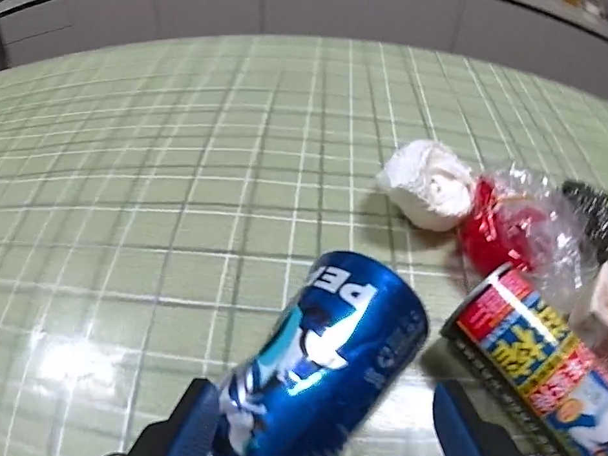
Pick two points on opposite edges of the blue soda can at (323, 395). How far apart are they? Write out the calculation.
Actual size ≈ 4.4 cm
Edge pixels: (260, 350), (360, 421)
Size in pixels = sqrt((360 - 260)^2 + (421 - 350)^2) = 123 px
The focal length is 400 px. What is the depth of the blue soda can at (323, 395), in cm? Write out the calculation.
Distance from the camera = focal length * actual size / size in pixels = 400 * 4.4 / 123 = 14.3 cm
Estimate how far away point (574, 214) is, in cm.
21.8
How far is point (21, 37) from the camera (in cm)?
118.0
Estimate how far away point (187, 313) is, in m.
0.209
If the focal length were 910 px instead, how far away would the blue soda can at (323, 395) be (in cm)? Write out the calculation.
Distance from the camera = focal length * actual size / size in pixels = 910 * 4.4 / 123 = 32.6 cm
